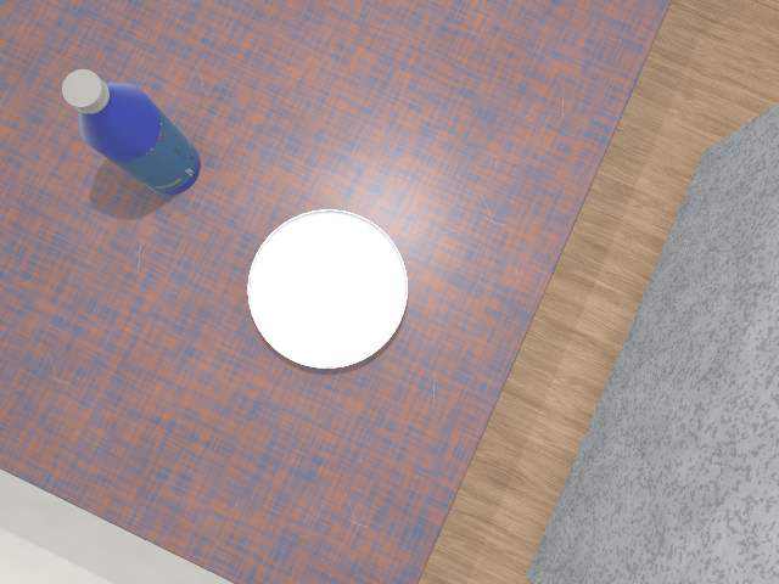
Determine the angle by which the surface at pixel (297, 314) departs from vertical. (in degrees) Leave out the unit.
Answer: 90
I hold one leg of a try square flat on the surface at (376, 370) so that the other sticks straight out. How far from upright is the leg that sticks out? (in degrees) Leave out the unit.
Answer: 0
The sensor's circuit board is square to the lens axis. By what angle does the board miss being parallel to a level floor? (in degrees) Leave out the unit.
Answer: 6
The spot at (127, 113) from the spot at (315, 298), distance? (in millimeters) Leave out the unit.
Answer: 242
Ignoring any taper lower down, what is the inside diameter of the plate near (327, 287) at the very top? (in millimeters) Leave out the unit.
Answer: 160
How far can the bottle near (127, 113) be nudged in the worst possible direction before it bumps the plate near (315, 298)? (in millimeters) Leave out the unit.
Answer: 103
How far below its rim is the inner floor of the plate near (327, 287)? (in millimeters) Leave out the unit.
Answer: 13
